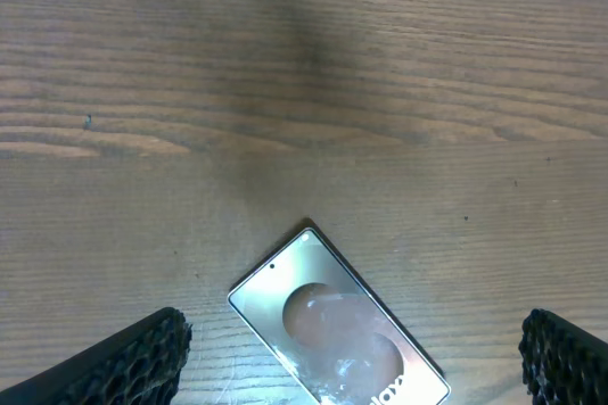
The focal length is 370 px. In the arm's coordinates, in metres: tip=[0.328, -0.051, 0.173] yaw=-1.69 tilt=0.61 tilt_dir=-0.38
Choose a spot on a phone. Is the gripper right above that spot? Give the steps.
Phone: pixel (303, 300)
Where the gripper would land: (313, 278)
Gap right in the image ≈ -0.006 m
Gap up in the image ≈ -0.015 m
Image right, in the arm's axes = (cos(yaw), sin(yaw)) = (cos(-1.69), sin(-1.69)) = (-0.119, -0.993)
Image up, in the arm's axes = (-sin(yaw), cos(yaw)) = (0.993, -0.119)
Move = gap right × image right + gap up × image up = -0.006 × (-0.119, -0.993) + (-0.015) × (0.993, -0.119) = (-0.014, 0.008) m
Target = tip + move = (0.328, -0.051) + (-0.014, 0.008) = (0.314, -0.043) m
Length of the move = √((-0.014)² + 0.008²) = 0.016 m
Lined up (within 0.02 m)? 0.016 < 0.02, so yes
